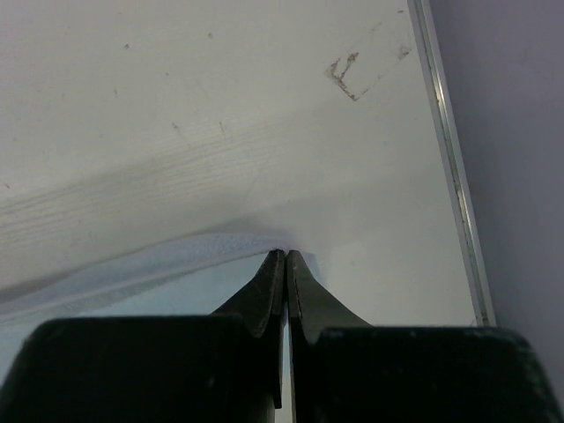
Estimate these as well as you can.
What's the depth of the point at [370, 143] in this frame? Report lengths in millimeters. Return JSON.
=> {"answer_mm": 366}
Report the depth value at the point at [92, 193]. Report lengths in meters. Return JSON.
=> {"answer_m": 0.314}
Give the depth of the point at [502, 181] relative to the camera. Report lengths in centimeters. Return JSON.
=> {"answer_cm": 38.8}
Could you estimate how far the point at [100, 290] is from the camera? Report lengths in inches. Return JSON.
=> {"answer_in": 12.6}
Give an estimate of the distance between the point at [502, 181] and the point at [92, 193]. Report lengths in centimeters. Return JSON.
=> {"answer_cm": 42.8}
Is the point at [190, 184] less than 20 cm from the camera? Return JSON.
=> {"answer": false}
